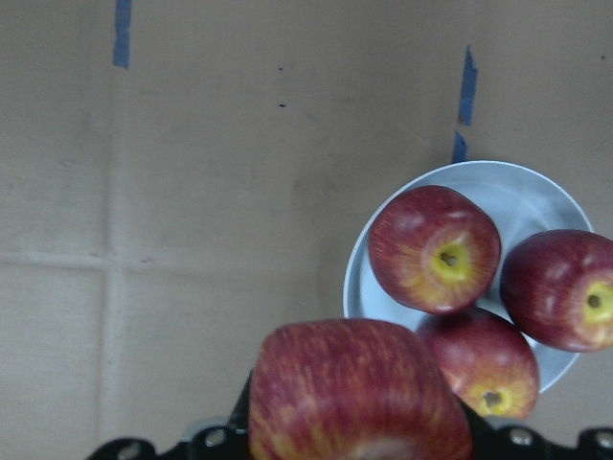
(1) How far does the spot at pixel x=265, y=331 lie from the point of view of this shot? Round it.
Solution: Around 33cm.
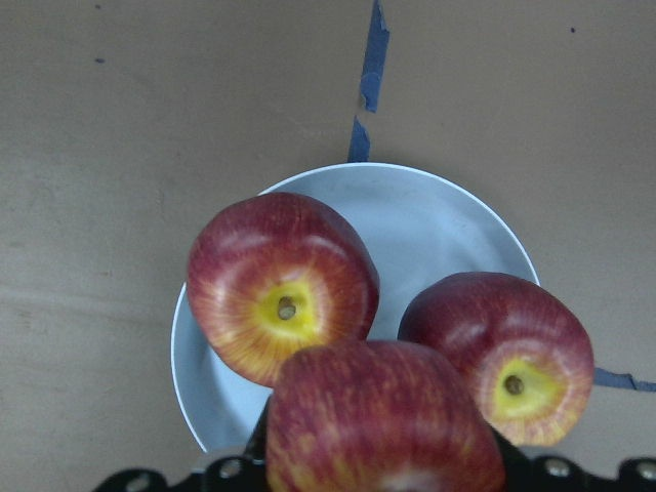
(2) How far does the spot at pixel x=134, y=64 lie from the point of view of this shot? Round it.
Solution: Around 22cm.
